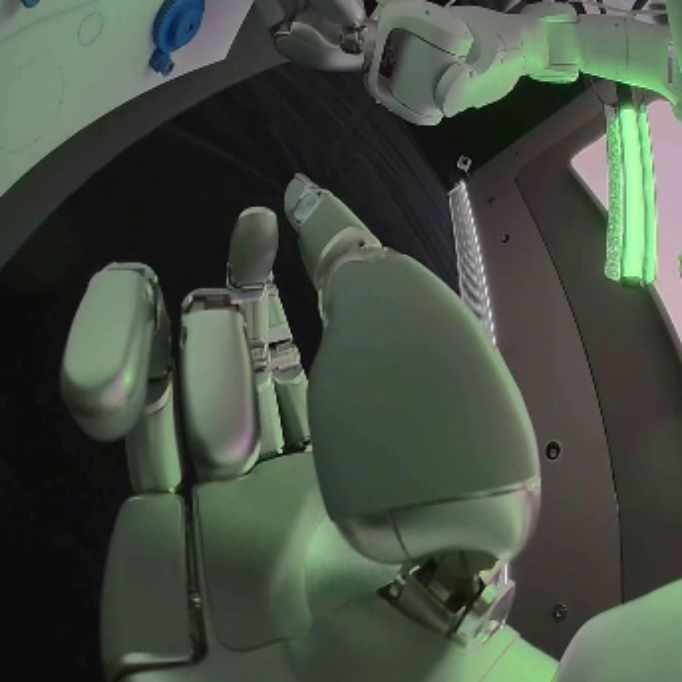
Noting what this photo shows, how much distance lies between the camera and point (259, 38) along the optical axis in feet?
1.177

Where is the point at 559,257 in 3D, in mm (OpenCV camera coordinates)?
(1549, -413, 1493)

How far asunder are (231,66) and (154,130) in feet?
0.619

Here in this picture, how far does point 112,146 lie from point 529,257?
2274 mm

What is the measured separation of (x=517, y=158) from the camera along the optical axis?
2177 millimetres

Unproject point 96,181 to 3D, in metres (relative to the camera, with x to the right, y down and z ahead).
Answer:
(-0.307, -0.148, 0.222)

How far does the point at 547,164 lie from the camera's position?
185.9 cm

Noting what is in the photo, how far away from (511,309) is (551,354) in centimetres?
42.4

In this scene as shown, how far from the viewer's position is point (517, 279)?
5.623 ft

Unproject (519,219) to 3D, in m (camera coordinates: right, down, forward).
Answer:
(1.541, -0.776, 1.901)

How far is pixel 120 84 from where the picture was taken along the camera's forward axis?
149mm

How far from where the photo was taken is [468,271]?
212.2 cm

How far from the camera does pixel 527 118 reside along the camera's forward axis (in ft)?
6.895

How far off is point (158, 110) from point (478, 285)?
2.185 metres

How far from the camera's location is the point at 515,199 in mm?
2011

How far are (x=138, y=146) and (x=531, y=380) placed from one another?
1839 millimetres

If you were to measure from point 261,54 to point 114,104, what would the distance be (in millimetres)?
409

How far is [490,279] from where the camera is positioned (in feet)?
6.255
